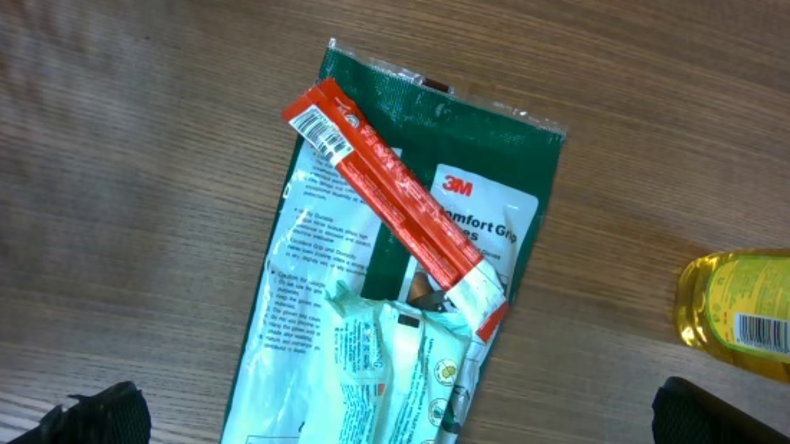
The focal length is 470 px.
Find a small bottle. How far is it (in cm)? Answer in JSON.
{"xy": [750, 293], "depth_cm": 22.9}
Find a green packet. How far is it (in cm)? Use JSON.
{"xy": [479, 151], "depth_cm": 25.7}
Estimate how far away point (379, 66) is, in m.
0.257
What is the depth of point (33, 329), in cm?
23.5
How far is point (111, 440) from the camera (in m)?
0.077
